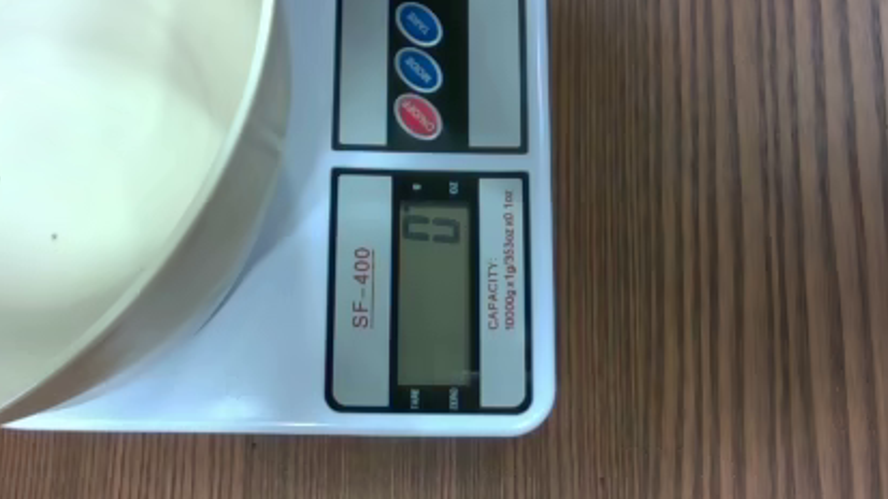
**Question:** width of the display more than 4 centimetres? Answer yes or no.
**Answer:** no

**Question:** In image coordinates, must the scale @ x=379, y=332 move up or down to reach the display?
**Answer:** up

